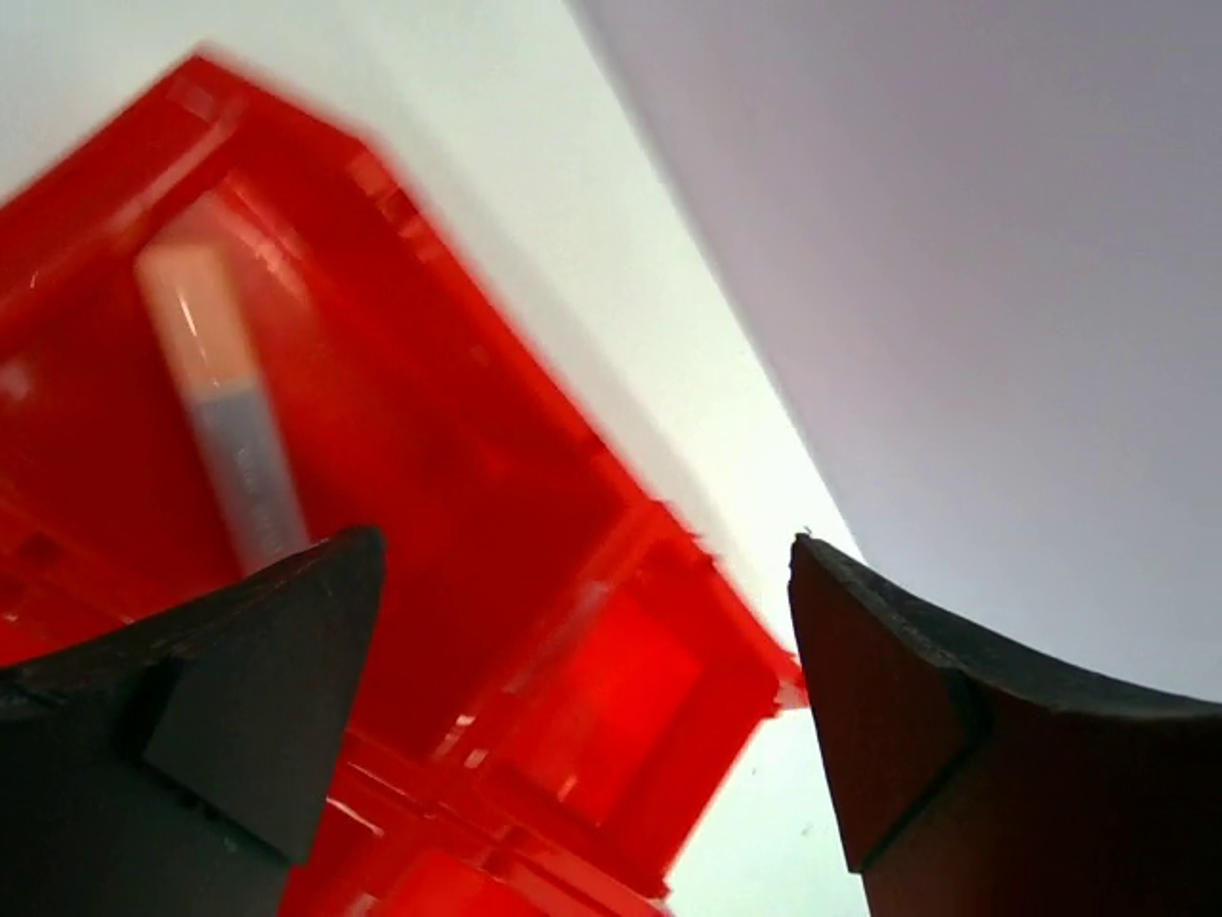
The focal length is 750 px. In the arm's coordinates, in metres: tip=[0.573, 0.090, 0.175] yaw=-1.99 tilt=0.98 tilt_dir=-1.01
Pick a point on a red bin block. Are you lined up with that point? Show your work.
Red bin block: at (592, 725)
Going straight down, the gripper lands at: (329, 472)
Error right in the image ≈ 0.118 m
Error up in the image ≈ -0.130 m
Image right, in the arm's axes = (cos(yaw), sin(yaw)) = (cos(-1.99), sin(-1.99)) = (-0.407, -0.913)
Image up, in the arm's axes = (-sin(yaw), cos(yaw)) = (0.913, -0.407)
Move = error right · image right + error up · image up = 0.118 · (-0.407, -0.913) + (-0.130) · (0.913, -0.407) = (-0.167, -0.055) m
Goal = tip + move = (0.573, 0.090) + (-0.167, -0.055) = (0.406, 0.035) m
Length of the move = √((-0.167)² + (-0.055)²) = 0.176 m
Lined up (within 0.02 m)? 0.176 ≥ 0.02, so no
